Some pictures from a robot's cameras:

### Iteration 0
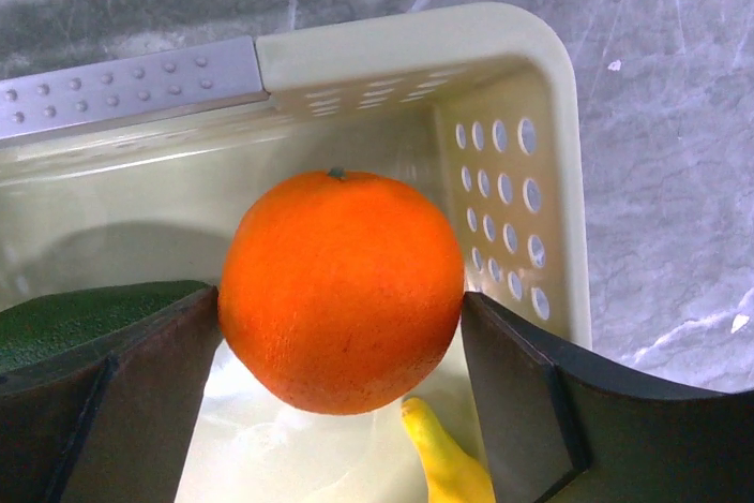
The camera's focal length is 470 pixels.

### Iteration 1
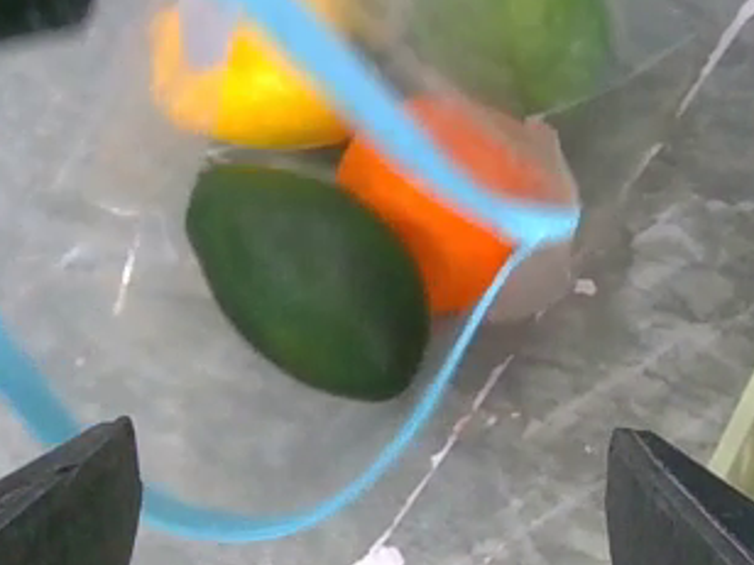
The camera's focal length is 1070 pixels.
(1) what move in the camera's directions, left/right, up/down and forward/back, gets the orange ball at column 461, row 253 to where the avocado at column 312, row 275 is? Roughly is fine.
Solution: Left: 45 mm, down: 8 mm, back: 25 mm.
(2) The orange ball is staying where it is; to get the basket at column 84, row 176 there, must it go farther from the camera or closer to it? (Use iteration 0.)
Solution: Closer.
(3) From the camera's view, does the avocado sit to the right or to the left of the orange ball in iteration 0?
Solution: Left.
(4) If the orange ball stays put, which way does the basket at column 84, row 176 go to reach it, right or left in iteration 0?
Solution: Right.
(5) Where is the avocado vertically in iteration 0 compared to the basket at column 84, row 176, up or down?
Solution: Down.
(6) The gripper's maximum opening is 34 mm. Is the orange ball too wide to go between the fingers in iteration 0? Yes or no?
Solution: Yes.
